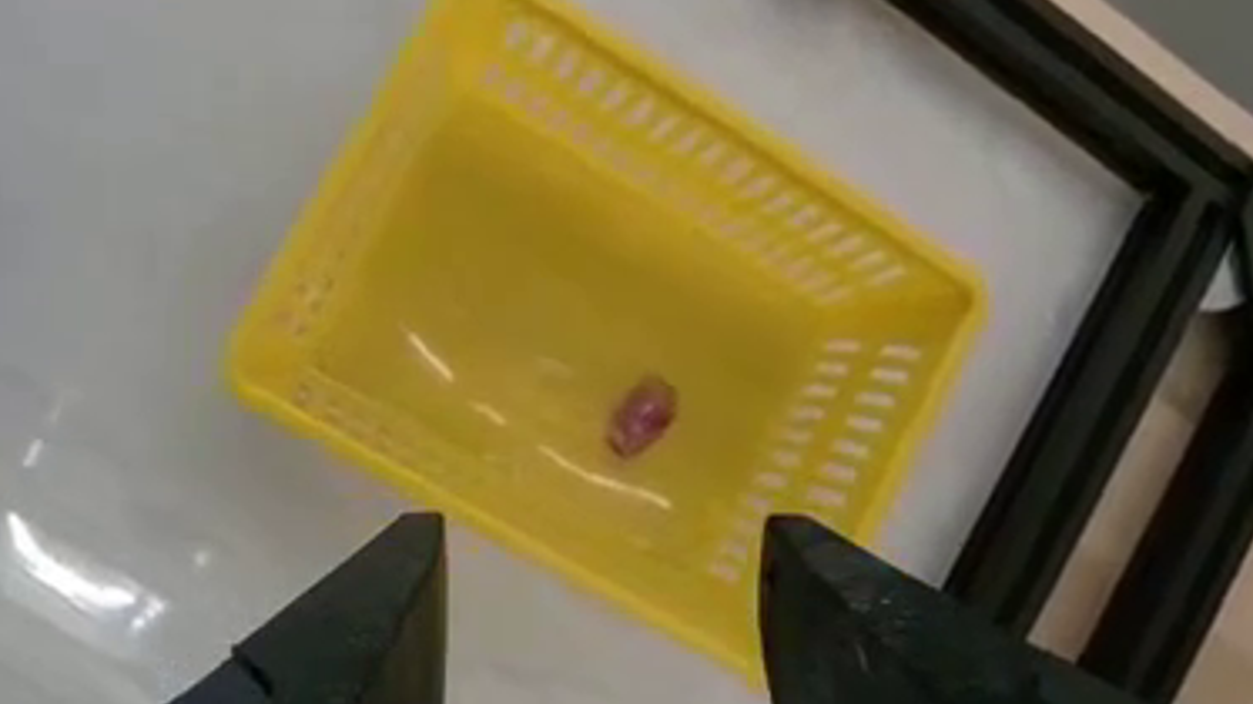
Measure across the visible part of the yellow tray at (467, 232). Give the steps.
Real size ≈ 15.3 cm
Edges: (335, 160), (892, 495)
Size in pixels = sqrt((892 - 335)^2 + (495 - 160)^2) = 650 px
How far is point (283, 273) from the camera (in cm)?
23.3
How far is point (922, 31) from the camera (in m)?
0.33
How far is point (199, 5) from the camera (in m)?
0.28
